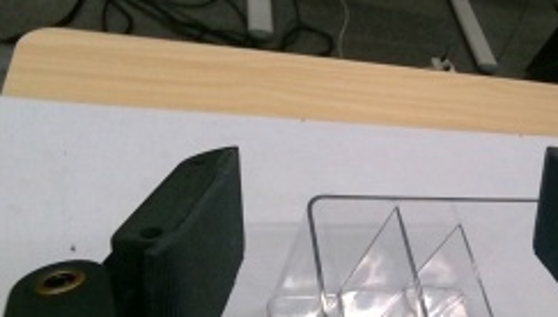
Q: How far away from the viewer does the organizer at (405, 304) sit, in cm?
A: Roughly 29.7 centimetres.
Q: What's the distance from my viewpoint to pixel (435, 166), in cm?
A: Roughly 37.4 centimetres.
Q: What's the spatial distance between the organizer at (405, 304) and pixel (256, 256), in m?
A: Roughly 0.096 metres.
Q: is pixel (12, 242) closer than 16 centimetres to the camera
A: Nope.
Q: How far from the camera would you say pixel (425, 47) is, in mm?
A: Roughly 1562 millimetres.
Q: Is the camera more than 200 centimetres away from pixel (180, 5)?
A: Nope.
